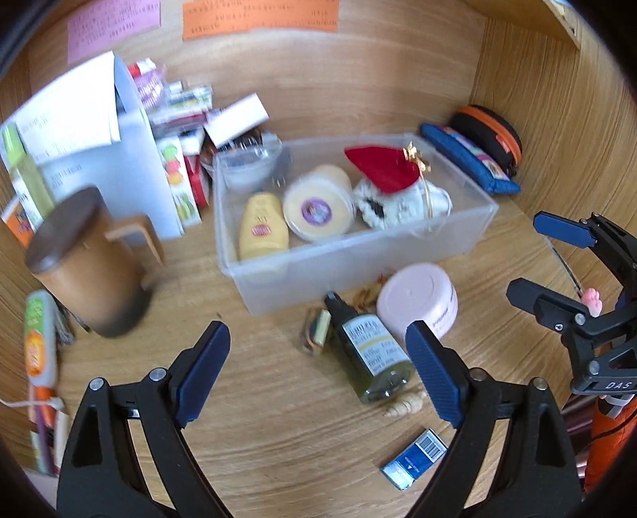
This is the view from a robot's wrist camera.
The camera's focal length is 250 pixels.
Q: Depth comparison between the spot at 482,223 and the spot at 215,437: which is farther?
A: The spot at 482,223.
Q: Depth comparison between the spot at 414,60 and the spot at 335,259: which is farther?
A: The spot at 414,60.
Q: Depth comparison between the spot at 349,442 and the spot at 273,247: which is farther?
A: The spot at 273,247.
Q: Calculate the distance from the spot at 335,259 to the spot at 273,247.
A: 6.7 cm.
